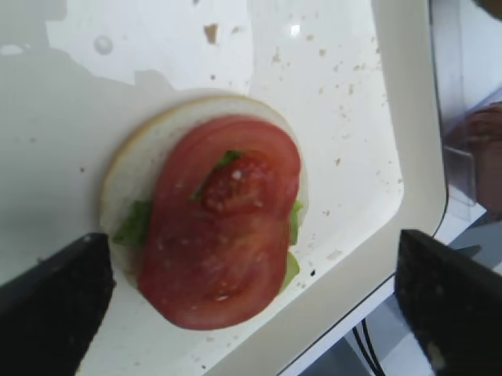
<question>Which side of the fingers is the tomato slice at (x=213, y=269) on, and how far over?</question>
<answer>left by 1.6 centimeters</answer>
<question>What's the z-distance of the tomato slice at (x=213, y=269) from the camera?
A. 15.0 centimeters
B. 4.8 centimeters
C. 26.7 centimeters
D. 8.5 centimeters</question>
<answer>A</answer>
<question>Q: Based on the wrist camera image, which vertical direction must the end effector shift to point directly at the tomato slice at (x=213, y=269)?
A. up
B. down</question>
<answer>B</answer>
